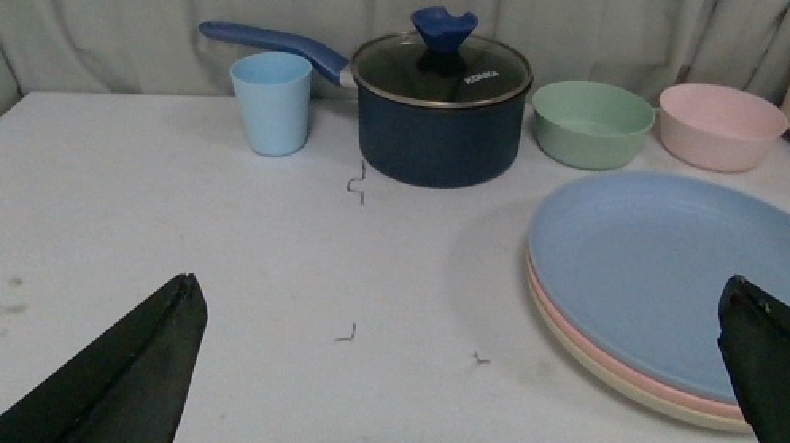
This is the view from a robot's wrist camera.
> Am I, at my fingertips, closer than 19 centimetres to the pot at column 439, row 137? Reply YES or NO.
NO.
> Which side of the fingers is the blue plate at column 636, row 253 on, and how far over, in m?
Right by 0.183 metres.
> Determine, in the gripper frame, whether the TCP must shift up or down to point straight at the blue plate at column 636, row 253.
Down.
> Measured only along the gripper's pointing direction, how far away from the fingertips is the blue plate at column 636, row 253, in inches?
12.1 inches.
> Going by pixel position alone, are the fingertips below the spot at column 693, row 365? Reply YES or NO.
NO.
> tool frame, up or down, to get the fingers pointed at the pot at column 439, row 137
Down.
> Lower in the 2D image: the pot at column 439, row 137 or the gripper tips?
The gripper tips.
